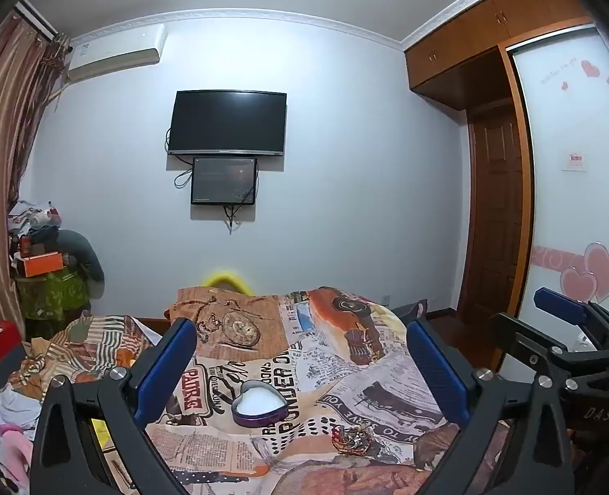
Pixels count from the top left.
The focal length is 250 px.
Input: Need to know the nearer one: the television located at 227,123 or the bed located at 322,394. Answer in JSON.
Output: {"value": "bed"}
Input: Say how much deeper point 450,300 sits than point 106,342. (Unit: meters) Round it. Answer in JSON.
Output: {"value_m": 1.4}
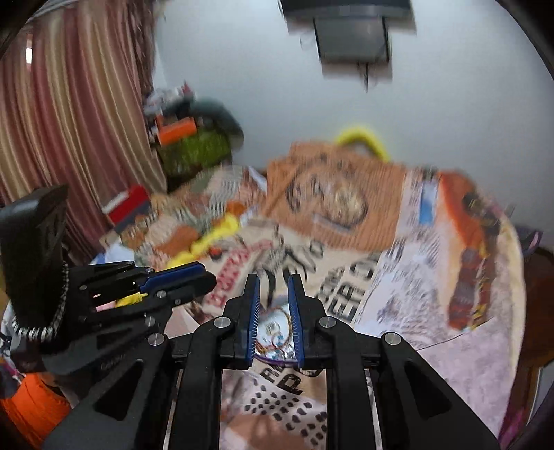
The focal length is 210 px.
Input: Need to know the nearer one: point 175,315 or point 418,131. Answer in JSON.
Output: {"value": "point 175,315"}
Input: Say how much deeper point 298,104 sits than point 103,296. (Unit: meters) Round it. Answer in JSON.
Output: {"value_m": 1.1}
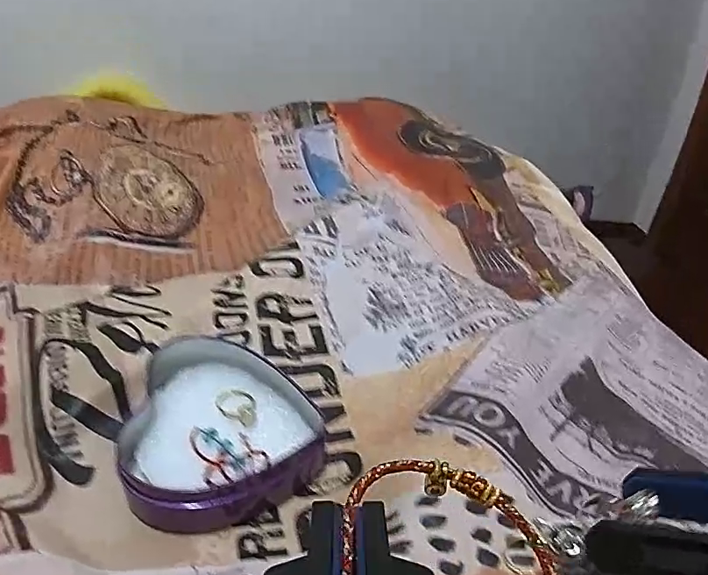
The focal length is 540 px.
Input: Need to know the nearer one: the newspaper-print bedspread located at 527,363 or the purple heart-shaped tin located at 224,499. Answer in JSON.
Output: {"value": "purple heart-shaped tin"}
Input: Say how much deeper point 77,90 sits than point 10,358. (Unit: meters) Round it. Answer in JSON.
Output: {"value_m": 0.9}
